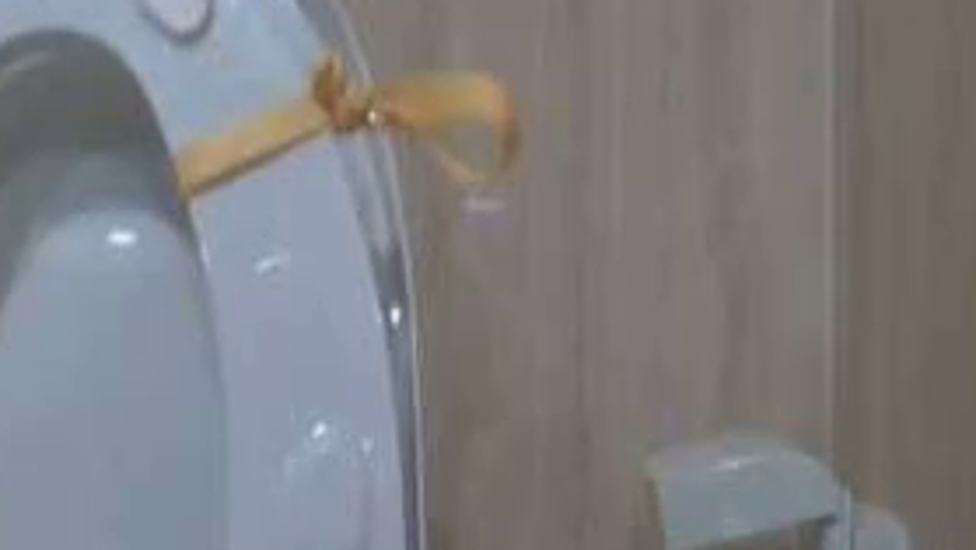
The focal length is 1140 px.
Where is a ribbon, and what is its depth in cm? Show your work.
Pixel: (421, 106)
Endpoints: (227, 127), (517, 116)
Size in pixels = √((517 − 227)² + (127 − 116)²) = 290 px
Physical size ≈ 13.9 cm
Depth = focal length × physical size ÷ size in pixels = 1140 × 13.9 ÷ 290 = 54.6 cm
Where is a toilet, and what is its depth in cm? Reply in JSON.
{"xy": [26, 436], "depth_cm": 59.5}
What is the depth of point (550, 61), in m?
0.857
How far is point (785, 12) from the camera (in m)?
0.846
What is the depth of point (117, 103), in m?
0.590
